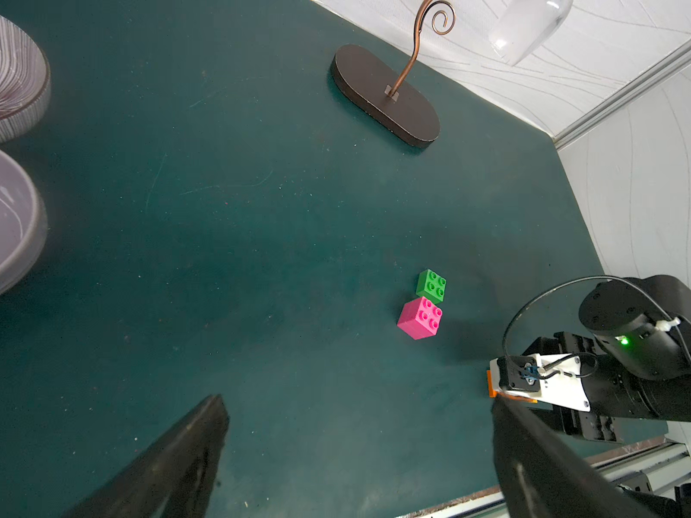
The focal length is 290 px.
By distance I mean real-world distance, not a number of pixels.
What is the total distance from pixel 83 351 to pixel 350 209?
0.926 ft

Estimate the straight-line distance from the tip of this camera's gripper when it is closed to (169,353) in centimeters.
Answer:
21.7

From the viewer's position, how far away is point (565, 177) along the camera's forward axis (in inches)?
28.57

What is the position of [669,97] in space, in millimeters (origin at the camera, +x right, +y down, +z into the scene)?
(716, -334, 586)

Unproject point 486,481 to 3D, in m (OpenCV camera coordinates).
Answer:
(0.162, 0.238, 0.330)

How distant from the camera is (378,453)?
0.958 ft

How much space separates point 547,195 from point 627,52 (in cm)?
33.0

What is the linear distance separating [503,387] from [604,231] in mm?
623

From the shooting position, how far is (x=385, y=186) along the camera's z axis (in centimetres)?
42.5

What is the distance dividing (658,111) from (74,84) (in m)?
1.02

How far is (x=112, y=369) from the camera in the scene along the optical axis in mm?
234

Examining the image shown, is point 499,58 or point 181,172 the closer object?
point 181,172

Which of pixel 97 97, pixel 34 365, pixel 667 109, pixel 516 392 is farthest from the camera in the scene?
pixel 667 109

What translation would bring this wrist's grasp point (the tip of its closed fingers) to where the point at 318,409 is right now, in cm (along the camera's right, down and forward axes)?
(-3.0, 8.6, 18.6)

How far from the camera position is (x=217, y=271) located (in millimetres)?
288

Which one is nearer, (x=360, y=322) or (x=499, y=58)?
(x=360, y=322)

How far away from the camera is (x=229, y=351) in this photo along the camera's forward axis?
0.883 ft

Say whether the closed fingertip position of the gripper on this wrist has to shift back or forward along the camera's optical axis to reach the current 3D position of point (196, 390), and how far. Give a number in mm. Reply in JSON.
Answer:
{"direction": "forward", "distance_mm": 153}

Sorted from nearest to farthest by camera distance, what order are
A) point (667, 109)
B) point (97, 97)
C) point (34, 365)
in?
point (34, 365) < point (97, 97) < point (667, 109)

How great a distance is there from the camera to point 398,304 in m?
0.36

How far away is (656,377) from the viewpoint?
0.23 m

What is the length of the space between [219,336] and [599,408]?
0.38 metres

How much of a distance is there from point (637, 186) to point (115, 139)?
94.2 centimetres

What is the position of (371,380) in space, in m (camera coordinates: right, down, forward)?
(0.029, 0.122, 0.313)

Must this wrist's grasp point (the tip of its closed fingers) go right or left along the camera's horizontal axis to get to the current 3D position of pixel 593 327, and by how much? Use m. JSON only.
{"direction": "right", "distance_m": 0.213}

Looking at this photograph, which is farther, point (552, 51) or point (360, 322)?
point (552, 51)

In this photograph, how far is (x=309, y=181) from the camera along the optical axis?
369 mm
